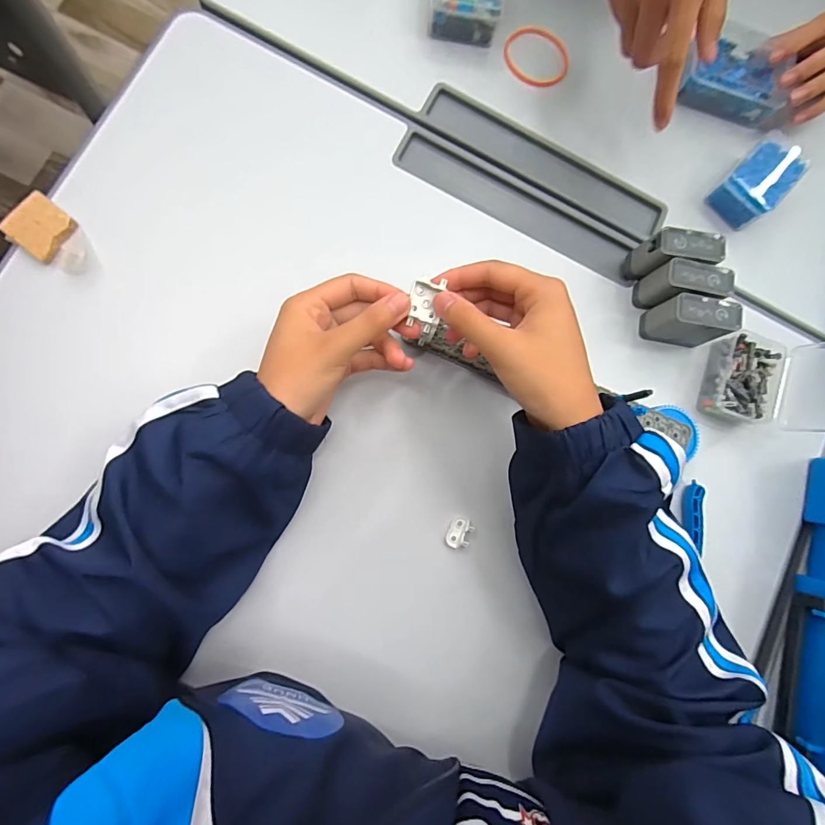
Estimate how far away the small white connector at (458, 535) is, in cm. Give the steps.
Endpoints: (464, 518), (452, 549)
Physical size ≈ 2.7 cm
Size in the image = sqrt((464 - 452)^2 + (549 - 518)^2) = 33 px
Focal length ≈ 440 px
Depth = focal length * physical size / size in the image = 440 * 2.7 / 33 = 36.0 cm
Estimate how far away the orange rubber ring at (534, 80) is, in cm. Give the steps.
Endpoints: (503, 57), (569, 57)
Physical size ≈ 6.2 cm
Size in the image = 569 - 503 = 66 px
Depth = focal length * physical size / size in the image = 440 * 6.2 / 66 = 41.3 cm
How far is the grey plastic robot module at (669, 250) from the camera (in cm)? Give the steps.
Endpoints: (620, 267), (726, 245)
Physical size ≈ 9.3 cm
Size in the image = sqrt((726 - 620)^2 + (267 - 245)^2) = 108 px
Depth = focal length * physical size / size in the image = 440 * 9.3 / 108 = 37.9 cm
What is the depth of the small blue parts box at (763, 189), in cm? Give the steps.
Endpoints: (799, 146), (725, 223)
Physical size ≈ 9.8 cm
Size in the image = sqrt((799 - 725)^2 + (223 - 146)^2) = 107 px
Depth = focal length * physical size / size in the image = 440 * 9.8 / 107 = 40.3 cm
